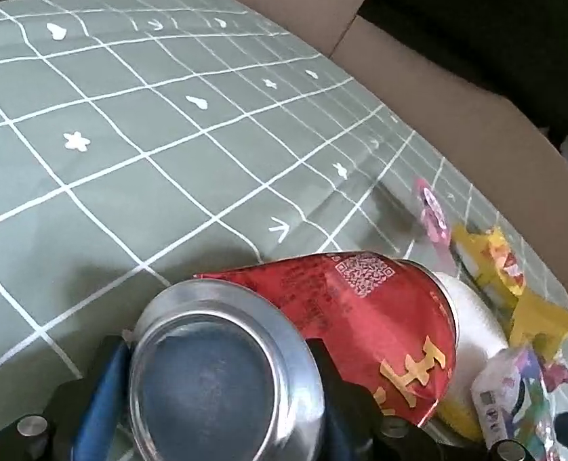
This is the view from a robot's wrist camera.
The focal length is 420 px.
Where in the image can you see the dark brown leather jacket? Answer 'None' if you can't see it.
None

Which sits further from the lens, the spot at (259, 124) or the spot at (111, 80)?
The spot at (259, 124).

what is distance of the spot at (461, 366) to the camera
[m] No need to be exact.
0.20 m.

